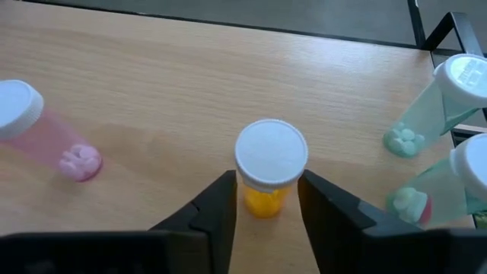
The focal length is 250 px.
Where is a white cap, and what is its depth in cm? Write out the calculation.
Position in the image: (268, 163)
Edge pixels: (238, 170), (302, 138)
Size in the image = sqrt((302 - 238)^2 + (170 - 138)^2) = 72 px
True size ≈ 2.5 cm
Distance from the camera = focal length * true size / size in the image = 250 * 2.5 / 72 = 8.7 cm
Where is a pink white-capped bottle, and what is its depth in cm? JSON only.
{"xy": [46, 129], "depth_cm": 11.0}
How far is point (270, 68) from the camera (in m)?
0.197
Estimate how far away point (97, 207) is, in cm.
14.0
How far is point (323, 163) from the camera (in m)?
0.154
